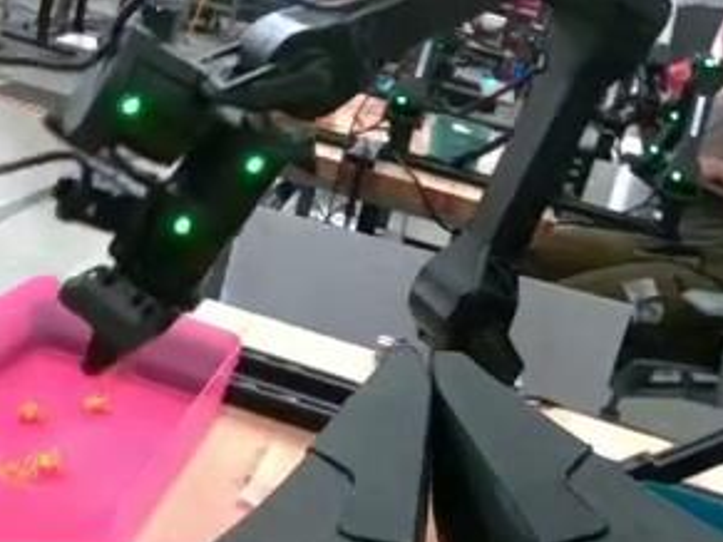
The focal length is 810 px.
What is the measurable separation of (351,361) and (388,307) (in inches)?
33.45

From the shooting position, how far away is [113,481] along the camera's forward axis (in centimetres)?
55.6

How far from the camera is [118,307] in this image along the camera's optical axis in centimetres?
45.9

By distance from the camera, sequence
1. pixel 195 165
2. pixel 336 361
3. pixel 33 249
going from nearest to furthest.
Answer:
pixel 195 165
pixel 336 361
pixel 33 249

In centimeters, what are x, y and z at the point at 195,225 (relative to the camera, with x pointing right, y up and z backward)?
(-10.3, 2.9, -49.9)

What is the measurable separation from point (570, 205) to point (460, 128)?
1.051 ft

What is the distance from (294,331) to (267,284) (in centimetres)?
84.9

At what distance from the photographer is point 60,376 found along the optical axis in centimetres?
65.8

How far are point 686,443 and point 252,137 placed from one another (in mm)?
425

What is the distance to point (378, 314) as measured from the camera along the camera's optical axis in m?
1.656

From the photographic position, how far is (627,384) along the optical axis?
1955mm

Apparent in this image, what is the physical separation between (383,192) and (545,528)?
1628 mm

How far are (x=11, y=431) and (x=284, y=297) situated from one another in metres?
1.109

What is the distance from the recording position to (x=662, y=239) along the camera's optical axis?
1859 mm

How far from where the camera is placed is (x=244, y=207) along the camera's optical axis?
0.506m

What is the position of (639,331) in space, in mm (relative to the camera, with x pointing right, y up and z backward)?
(655, -143, -1895)

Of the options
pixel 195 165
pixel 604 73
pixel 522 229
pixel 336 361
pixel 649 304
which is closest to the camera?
pixel 195 165

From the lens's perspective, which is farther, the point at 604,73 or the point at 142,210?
the point at 604,73

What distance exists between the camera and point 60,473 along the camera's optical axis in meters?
0.549

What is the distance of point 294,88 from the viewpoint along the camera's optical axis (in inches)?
18.62

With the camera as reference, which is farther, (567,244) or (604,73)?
(567,244)

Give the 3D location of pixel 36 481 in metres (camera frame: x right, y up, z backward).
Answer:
(-0.216, -0.139, -0.535)

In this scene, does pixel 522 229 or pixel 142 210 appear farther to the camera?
pixel 522 229
